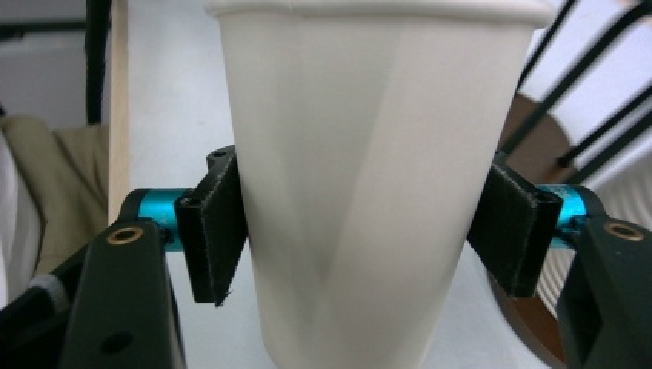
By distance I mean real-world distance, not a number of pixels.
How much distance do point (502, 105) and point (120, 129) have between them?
229 millimetres

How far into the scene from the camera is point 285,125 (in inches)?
2.52

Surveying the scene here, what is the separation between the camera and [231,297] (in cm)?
16.6

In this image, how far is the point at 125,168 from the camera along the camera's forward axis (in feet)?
0.670

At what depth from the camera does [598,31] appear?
32.6cm

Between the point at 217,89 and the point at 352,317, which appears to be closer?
the point at 352,317

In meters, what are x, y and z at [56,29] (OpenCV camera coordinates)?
(-0.881, -0.509, 1.086)

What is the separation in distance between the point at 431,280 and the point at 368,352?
26mm

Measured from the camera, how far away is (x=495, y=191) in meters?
0.085

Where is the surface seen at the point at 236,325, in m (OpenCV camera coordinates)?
(-0.042, 0.067, 0.159)

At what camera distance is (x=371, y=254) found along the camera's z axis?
0.242ft

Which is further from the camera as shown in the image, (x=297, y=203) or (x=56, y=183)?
(x=56, y=183)

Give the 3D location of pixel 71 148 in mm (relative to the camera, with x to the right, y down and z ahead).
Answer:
(-230, -33, 300)

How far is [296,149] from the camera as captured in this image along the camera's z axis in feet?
0.214

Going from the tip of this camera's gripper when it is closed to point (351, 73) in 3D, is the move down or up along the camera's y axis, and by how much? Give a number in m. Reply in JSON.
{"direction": "up", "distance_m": 0.027}

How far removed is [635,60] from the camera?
303 mm

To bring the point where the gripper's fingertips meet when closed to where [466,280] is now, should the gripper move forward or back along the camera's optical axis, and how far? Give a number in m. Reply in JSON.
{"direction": "forward", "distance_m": 0.066}

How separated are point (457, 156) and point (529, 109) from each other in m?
0.213

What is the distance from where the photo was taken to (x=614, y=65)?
0.973 ft

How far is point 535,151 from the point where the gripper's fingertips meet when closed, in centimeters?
16.8

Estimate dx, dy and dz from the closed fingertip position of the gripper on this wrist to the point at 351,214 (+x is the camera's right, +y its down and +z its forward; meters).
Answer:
(-0.004, -0.002, -0.043)

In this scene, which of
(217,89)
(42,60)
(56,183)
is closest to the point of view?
(217,89)

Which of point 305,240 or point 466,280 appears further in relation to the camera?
point 466,280

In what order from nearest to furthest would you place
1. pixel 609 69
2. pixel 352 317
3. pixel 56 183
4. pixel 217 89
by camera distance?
1. pixel 352 317
2. pixel 217 89
3. pixel 56 183
4. pixel 609 69

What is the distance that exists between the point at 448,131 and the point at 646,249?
0.043m

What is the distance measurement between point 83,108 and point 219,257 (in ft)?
3.709

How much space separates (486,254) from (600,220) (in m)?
0.027
